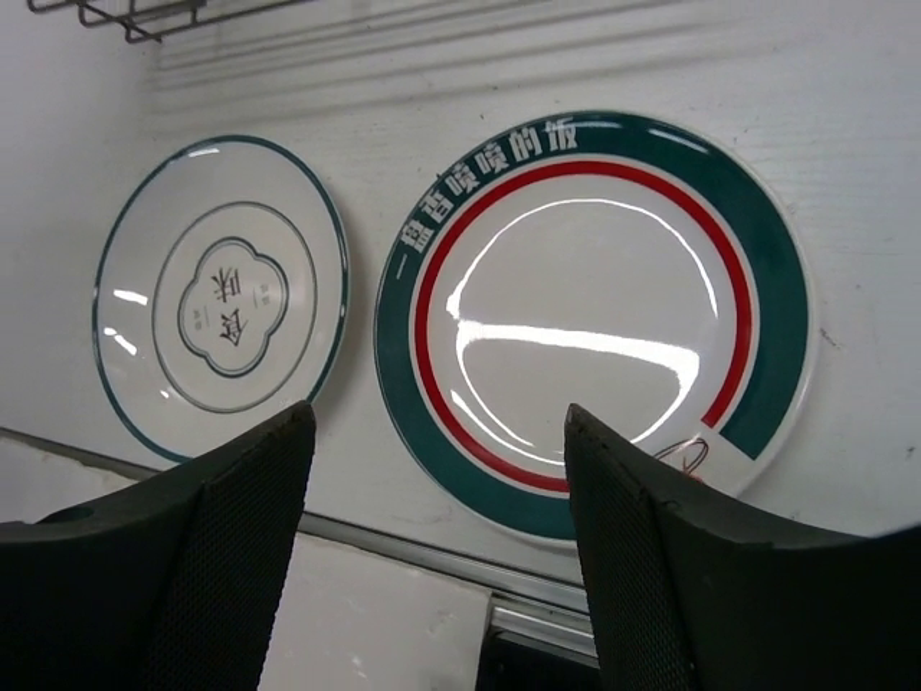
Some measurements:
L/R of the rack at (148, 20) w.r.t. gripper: Left.
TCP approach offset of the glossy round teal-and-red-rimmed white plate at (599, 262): 12.2 centimetres.
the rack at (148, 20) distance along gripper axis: 36.2 centimetres.
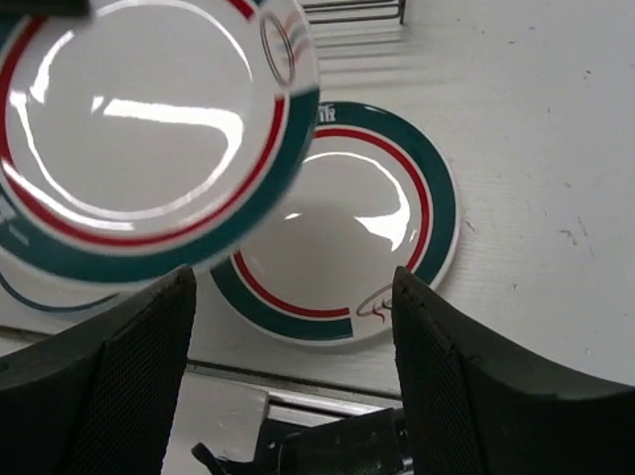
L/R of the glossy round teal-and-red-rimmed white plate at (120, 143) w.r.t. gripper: Left.
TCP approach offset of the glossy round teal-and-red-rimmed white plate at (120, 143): 12.4 centimetres.
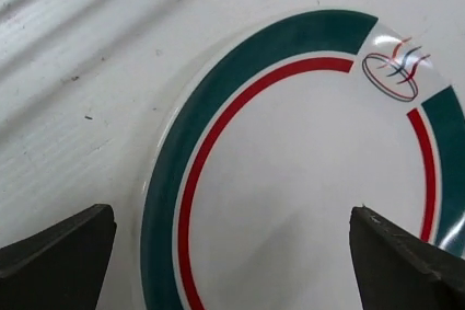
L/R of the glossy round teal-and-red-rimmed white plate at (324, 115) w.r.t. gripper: Right.
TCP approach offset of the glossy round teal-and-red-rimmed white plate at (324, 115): 8.1 centimetres.
